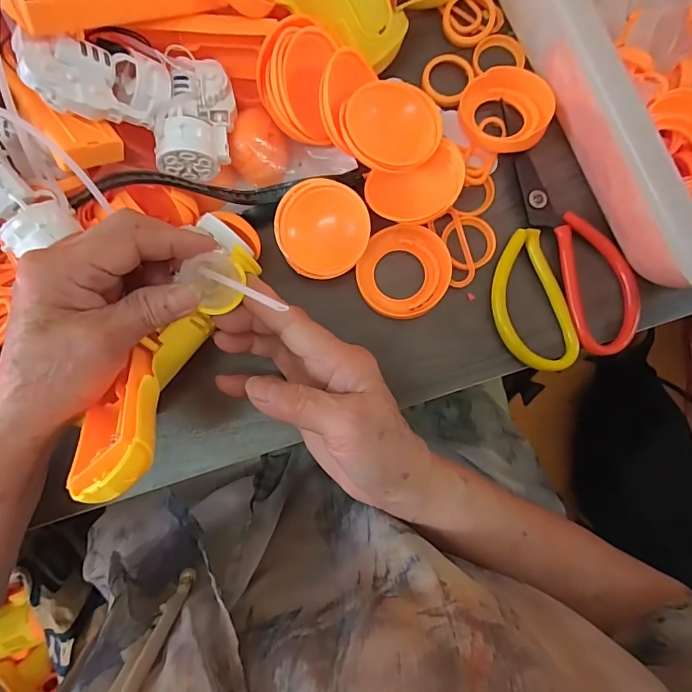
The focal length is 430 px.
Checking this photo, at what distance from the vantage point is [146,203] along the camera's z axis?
0.919ft

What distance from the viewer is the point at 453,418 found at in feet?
1.30

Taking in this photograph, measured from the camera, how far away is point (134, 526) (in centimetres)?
37.1

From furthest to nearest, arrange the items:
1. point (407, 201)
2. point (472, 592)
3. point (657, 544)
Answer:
point (657, 544), point (407, 201), point (472, 592)

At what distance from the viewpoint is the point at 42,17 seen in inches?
7.69

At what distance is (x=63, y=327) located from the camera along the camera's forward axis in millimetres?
186

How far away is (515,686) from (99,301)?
0.756 feet

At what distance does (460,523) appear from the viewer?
0.768 feet

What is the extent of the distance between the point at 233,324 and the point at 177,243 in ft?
0.17

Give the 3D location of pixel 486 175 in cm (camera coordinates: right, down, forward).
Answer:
(9.2, -11.1, 28.3)

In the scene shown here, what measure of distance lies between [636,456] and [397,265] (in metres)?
0.40

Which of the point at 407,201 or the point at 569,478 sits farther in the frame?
the point at 569,478

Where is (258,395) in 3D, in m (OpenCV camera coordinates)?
(-0.044, 0.025, 0.216)

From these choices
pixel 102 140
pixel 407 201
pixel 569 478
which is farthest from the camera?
pixel 569 478

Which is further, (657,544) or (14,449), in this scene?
(657,544)

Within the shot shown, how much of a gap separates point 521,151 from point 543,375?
32.9 centimetres

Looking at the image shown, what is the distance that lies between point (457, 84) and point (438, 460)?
25.1 cm

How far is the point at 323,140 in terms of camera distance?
0.863 ft

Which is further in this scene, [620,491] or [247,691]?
[620,491]

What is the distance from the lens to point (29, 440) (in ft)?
0.66

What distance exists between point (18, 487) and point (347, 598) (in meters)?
0.17

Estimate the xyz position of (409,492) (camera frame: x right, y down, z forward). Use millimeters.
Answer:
(33, 76, 226)

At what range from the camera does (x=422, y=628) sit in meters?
0.18
